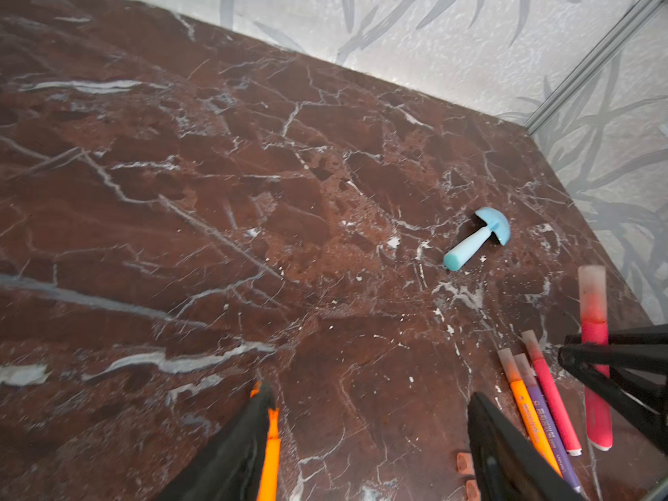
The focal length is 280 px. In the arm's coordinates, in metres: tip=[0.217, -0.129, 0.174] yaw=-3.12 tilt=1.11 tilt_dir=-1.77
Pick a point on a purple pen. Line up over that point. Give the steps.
Purple pen: pixel (521, 360)
Spot straight below the gripper: (277, 437)
Offset right in the picture ~ 0.284 m
Offset up in the picture ~ 0.078 m
Picture right, in the arm's axes = (cos(yaw), sin(yaw)) = (cos(-3.12), sin(-3.12)) = (-1.000, -0.022)
Picture up, in the arm's axes = (-sin(yaw), cos(yaw)) = (0.022, -1.000)
Move = offset right * picture right + offset up * picture up = 0.284 * (-1.000, -0.022) + 0.078 * (0.022, -1.000) = (-0.282, -0.084) m
New position = tip + move = (0.217, -0.129) + (-0.282, -0.084) = (-0.065, -0.213) m
Length of the move = sqrt((-0.282)**2 + (-0.084)**2) = 0.294 m
Lined up before moving (within 0.02 m)? 0.294 >= 0.02, so no
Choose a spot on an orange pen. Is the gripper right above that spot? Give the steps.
Orange pen: pixel (524, 402)
Spot straight below the gripper: (277, 437)
Offset right in the picture ~ 0.270 m
Offset up in the picture ~ 0.033 m
Picture right, in the arm's axes = (cos(yaw), sin(yaw)) = (cos(-3.12), sin(-3.12)) = (-1.000, -0.022)
Picture up, in the arm's axes = (-sin(yaw), cos(yaw)) = (0.022, -1.000)
Move = offset right * picture right + offset up * picture up = 0.270 * (-1.000, -0.022) + 0.033 * (0.022, -1.000) = (-0.269, -0.039) m
New position = tip + move = (0.217, -0.129) + (-0.269, -0.039) = (-0.052, -0.168) m
Length of the move = sqrt((-0.269)**2 + (-0.039)**2) = 0.272 m
Lined up (within 0.02 m)? 0.272 >= 0.02, so no
